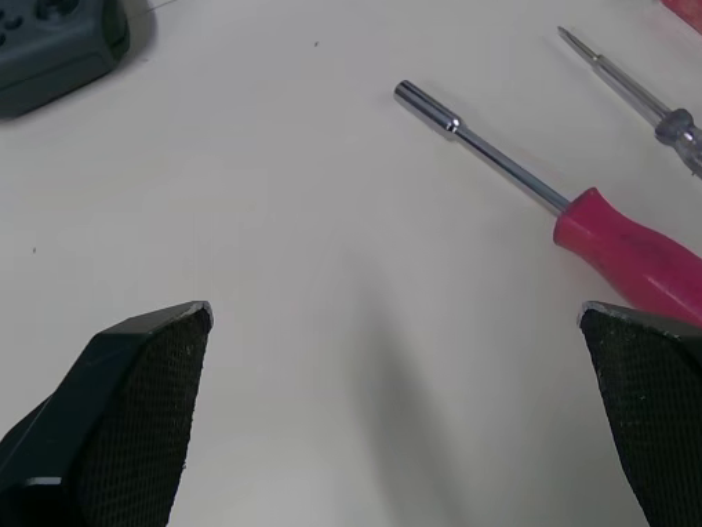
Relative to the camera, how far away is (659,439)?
7.5cm

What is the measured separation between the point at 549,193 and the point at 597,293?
3.9 centimetres

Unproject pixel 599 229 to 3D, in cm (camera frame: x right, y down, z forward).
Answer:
(7.6, -1.0, 16.8)

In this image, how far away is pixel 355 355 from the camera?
181 mm

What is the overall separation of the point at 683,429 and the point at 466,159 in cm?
15.1

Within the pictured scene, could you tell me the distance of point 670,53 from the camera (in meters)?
0.22

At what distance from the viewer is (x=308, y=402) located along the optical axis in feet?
0.57

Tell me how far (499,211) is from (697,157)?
0.227ft

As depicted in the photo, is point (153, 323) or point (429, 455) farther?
point (429, 455)

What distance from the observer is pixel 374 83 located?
238 millimetres

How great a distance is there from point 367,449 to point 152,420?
0.10 metres

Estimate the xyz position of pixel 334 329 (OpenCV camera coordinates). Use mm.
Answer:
(-6, 23, 186)

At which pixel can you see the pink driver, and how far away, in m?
(677, 264), 0.158 m

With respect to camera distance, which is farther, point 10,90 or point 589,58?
point 10,90

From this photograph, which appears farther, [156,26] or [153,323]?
[156,26]

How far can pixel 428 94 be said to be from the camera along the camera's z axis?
22.9cm

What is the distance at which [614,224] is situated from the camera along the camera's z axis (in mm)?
169

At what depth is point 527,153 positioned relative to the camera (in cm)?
20.7
